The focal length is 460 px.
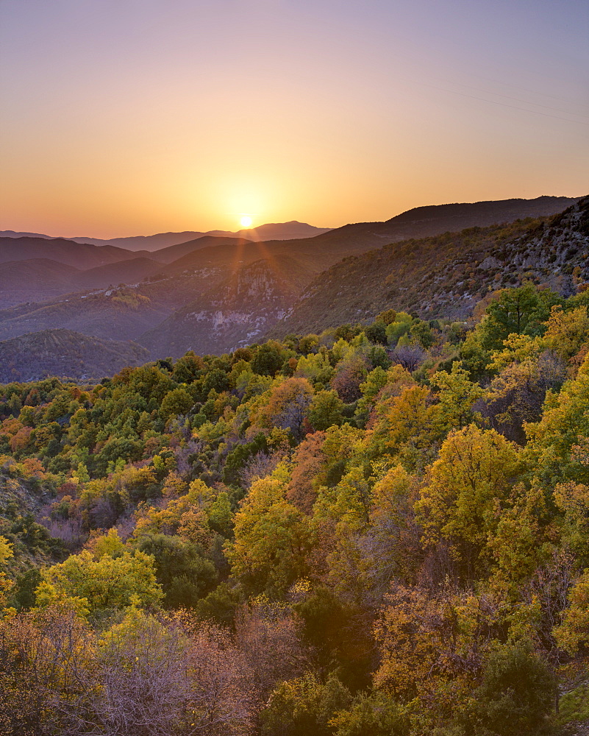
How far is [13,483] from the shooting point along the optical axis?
54.0 m

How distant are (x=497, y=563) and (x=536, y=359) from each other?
55.4 feet

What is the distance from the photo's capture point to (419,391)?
30.3 metres

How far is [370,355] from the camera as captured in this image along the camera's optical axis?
56.1m

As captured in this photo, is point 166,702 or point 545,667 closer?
point 545,667

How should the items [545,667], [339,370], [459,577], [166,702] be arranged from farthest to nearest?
[339,370], [459,577], [166,702], [545,667]

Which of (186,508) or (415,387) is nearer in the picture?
(415,387)

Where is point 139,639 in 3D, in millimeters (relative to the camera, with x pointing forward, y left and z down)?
(18672, 6351, 11122)

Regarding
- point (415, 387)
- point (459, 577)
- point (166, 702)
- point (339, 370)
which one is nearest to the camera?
point (166, 702)

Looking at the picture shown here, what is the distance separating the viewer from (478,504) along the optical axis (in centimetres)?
1856

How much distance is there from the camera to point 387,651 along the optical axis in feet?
52.3

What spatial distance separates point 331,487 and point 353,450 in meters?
3.25

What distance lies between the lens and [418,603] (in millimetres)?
15797

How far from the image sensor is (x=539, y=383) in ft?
91.6

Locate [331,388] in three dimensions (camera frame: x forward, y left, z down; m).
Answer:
(54.81, -4.42, 2.52)

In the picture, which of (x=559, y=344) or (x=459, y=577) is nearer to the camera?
(x=459, y=577)

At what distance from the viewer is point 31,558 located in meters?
40.7

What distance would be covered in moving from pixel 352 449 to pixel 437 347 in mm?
29077

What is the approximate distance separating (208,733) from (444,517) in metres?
11.5

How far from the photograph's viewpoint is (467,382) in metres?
30.5

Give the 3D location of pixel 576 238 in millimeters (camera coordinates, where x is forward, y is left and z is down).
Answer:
(75625, -46814, -21395)

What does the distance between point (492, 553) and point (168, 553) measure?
22571 millimetres

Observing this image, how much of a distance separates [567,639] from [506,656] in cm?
165
